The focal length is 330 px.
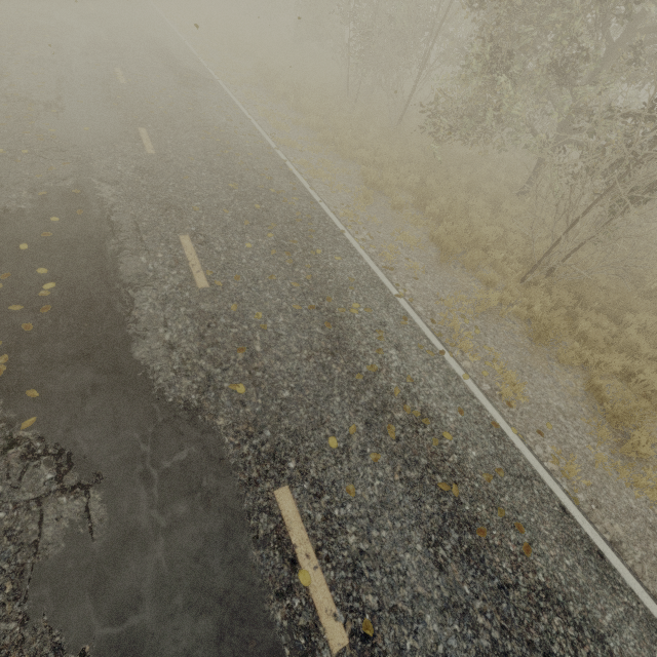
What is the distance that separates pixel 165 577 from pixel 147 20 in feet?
80.1

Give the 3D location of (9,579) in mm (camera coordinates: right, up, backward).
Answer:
(-2807, -2210, -2893)

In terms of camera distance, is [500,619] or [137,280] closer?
[500,619]

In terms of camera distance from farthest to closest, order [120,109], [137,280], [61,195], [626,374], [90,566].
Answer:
[120,109] > [626,374] > [61,195] > [137,280] > [90,566]

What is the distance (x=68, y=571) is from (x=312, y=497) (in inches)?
92.5

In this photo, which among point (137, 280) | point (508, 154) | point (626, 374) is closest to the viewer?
point (137, 280)

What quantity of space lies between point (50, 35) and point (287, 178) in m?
11.8

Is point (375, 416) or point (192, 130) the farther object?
point (192, 130)

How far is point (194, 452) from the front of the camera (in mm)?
3857

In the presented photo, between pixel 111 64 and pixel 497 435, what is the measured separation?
53.6ft

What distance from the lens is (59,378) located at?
13.5 ft

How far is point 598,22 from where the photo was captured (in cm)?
856

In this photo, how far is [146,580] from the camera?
3.05 m

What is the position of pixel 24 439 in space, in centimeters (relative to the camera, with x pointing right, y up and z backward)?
(-334, -122, -360)

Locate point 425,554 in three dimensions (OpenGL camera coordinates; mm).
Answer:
(1091, -2545, -3693)

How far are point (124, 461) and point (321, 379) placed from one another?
2.61 meters

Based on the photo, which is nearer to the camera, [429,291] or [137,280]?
[137,280]

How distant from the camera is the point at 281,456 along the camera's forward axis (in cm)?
404

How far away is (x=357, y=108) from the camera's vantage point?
1444 centimetres

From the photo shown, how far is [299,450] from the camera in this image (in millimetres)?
4137

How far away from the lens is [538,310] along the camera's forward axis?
24.5 feet

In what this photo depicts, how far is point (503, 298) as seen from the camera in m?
7.66

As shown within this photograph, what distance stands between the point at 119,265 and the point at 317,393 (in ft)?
13.0
